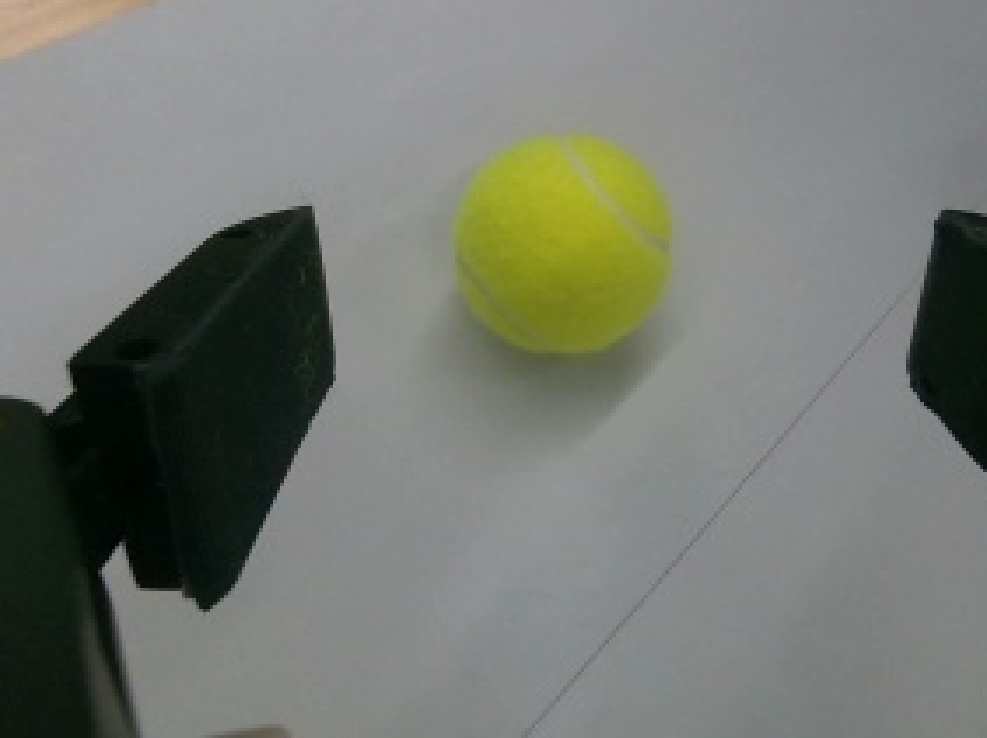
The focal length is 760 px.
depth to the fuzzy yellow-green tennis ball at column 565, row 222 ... 21 cm
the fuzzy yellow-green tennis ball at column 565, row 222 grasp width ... 6 cm
